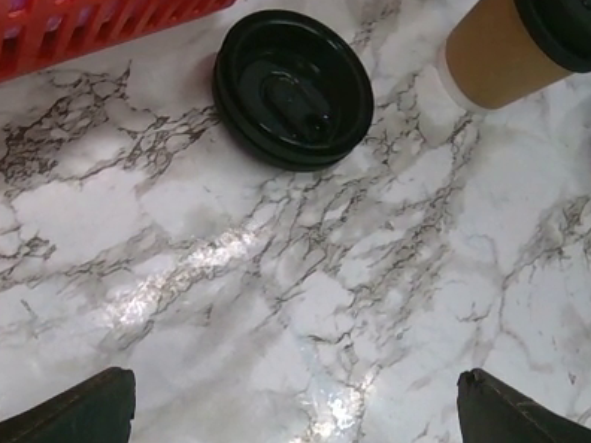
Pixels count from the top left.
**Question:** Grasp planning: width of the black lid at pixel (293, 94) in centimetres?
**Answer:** The real width of the black lid at pixel (293, 94) is roughly 8.8 centimetres.

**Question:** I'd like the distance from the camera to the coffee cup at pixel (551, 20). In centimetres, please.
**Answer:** From the lens, the coffee cup at pixel (551, 20) is about 33.1 centimetres away.

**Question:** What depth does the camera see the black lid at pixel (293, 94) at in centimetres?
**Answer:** The image puts the black lid at pixel (293, 94) at a depth of 33.2 centimetres.

